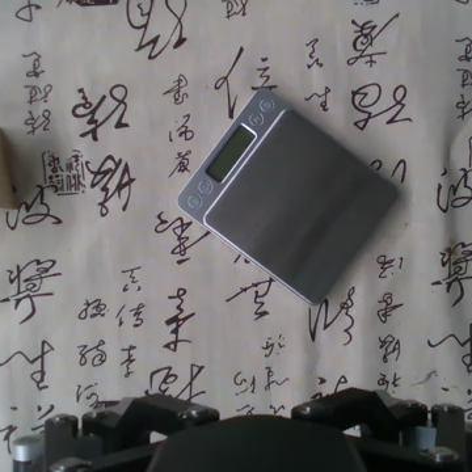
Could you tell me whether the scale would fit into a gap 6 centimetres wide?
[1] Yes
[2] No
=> [2] No
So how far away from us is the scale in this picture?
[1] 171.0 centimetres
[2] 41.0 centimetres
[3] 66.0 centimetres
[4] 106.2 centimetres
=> [2] 41.0 centimetres
